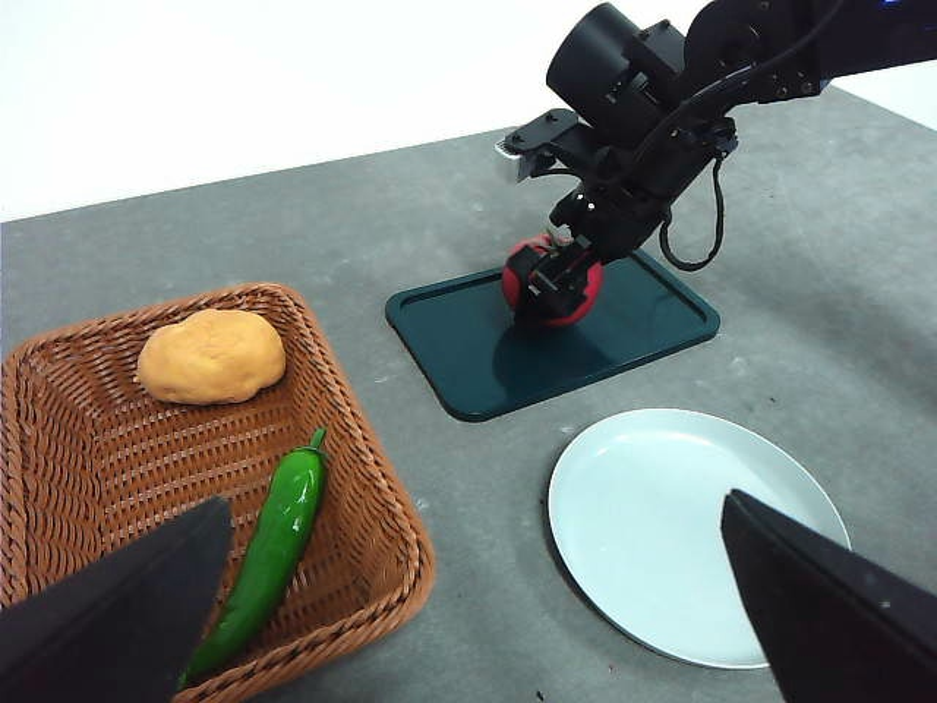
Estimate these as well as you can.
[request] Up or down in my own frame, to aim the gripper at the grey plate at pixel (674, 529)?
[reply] down
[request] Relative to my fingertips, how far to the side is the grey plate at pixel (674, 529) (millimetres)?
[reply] right: 125mm
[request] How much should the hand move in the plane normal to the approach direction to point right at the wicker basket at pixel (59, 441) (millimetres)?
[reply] left: 265mm and down: 128mm
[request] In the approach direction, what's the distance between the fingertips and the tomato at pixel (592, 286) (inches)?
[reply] 16.6in
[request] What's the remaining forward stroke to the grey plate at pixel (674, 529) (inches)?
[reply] 10.2in
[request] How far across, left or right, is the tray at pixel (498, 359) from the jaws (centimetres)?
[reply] right: 1.4cm
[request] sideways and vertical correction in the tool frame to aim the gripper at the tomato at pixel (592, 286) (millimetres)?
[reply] right: 91mm and down: 68mm
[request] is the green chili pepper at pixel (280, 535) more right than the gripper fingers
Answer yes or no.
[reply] no
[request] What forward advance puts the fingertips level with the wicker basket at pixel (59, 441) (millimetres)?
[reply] 268mm
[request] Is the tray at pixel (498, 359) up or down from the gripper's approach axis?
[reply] down
